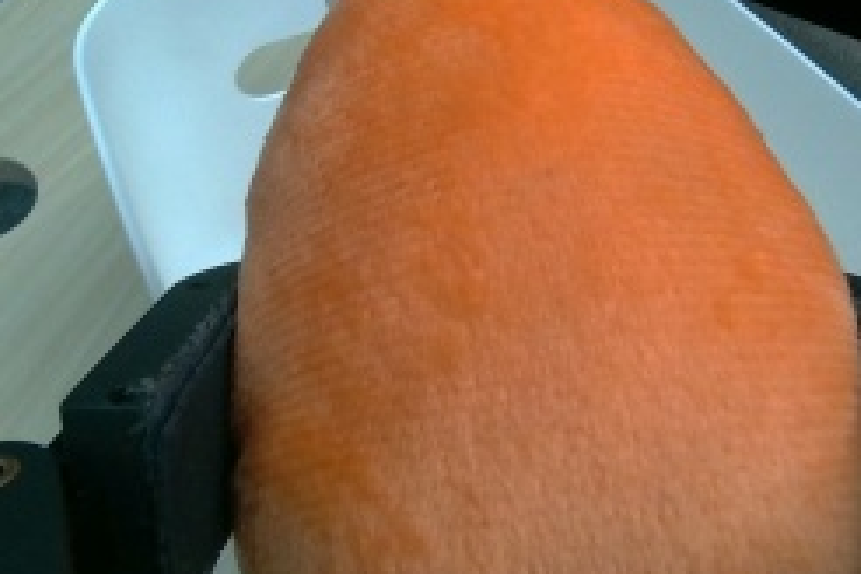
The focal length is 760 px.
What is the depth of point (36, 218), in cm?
33.4
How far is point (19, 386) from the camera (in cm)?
29.3
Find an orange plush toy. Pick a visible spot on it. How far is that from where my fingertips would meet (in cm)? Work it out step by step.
Where the fingertips would meet: pixel (520, 313), depth ≈ 11.4 cm
Orange plush toy: pixel (561, 463), depth ≈ 5.7 cm
Ahead = object depth − fingertip depth = 5.7 − 11.4 = -5.7 cm
Right of the fingertips ≈ -0.2 cm
Down from the fingertips ≈ 0.7 cm
Straight-line distance = √(ahead² + right² + down²) = √((-5.7)² + (-0.2)² + 0.7²) = 5.7 cm
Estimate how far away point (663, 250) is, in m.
0.06
